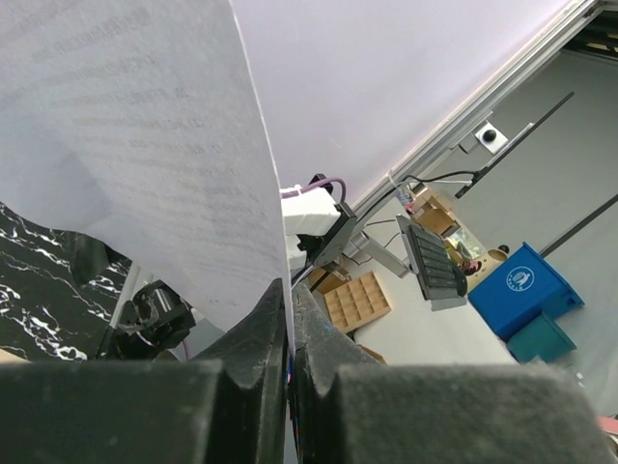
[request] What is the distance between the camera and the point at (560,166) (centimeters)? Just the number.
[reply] 308.7
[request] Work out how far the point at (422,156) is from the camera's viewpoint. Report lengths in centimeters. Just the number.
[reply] 82.9
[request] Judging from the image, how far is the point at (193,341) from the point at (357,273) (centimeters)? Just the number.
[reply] 291.0
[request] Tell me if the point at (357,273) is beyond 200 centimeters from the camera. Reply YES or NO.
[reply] YES.
